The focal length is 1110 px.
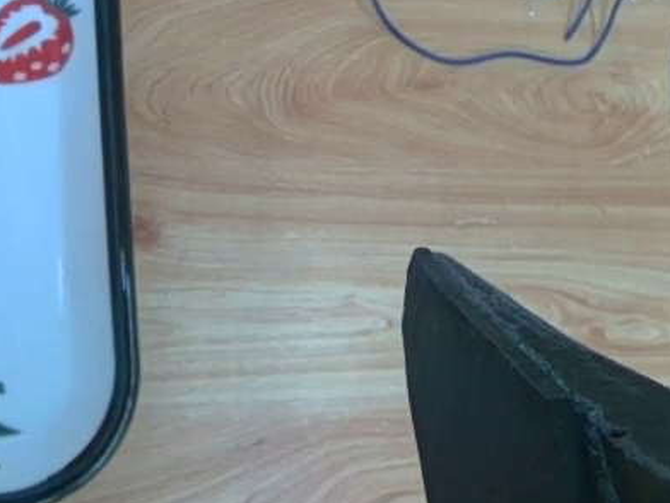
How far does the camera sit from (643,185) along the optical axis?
0.471 meters

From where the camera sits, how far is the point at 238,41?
412 millimetres

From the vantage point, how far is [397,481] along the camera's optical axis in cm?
42.3

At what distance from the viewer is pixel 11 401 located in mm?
368

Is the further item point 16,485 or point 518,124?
point 518,124

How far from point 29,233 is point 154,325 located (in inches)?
2.17

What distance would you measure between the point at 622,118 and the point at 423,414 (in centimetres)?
35.2

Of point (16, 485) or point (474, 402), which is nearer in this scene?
point (474, 402)

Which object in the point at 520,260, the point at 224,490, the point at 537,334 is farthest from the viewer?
the point at 520,260

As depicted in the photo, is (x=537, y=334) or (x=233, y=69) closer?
(x=537, y=334)

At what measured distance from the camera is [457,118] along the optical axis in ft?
1.451

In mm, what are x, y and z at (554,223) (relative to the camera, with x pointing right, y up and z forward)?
(84, 12, 454)

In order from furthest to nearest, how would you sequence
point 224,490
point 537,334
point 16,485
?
point 224,490, point 16,485, point 537,334

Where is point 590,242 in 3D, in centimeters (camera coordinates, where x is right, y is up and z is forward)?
(9.9, 0.5, 45.9)

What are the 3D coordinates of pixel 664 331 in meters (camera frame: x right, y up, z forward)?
(0.128, -0.030, 0.468)

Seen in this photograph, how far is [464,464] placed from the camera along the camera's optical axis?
0.400 feet

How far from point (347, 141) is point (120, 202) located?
95 millimetres

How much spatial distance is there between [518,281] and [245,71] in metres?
0.134

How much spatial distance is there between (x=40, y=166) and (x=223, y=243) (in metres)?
0.072

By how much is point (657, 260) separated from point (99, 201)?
228 millimetres

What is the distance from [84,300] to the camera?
1.237 ft

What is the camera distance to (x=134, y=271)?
15.38 inches

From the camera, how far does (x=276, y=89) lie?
0.416 meters
